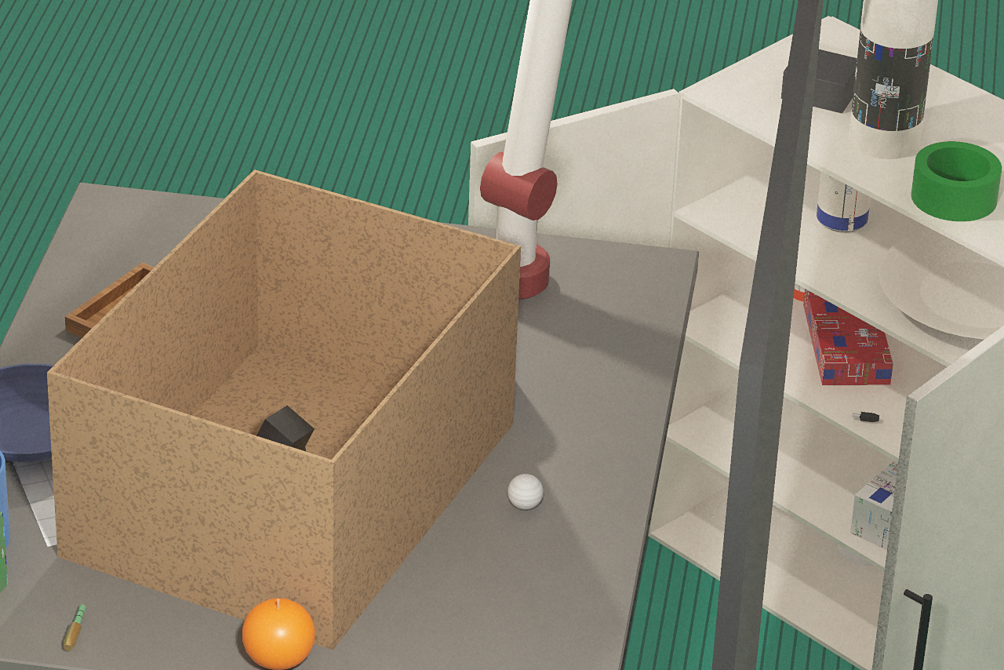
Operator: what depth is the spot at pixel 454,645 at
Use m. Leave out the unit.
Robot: 3.1
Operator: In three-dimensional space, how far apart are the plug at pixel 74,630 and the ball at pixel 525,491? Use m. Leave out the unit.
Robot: 0.5
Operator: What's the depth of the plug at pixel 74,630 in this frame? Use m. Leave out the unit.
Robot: 3.1
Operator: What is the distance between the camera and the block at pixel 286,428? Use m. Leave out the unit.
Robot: 3.3
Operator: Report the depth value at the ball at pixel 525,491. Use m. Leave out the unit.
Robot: 3.2
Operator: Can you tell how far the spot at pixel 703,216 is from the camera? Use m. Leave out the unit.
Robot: 4.2
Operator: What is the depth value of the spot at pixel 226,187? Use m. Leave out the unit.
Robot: 5.2
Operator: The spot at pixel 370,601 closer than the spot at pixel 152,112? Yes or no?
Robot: Yes.
